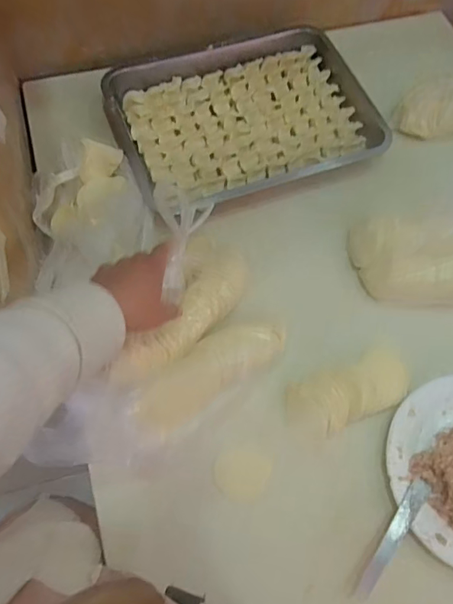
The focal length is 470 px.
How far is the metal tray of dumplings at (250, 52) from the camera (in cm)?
74.3
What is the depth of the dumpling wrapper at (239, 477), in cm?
54.7
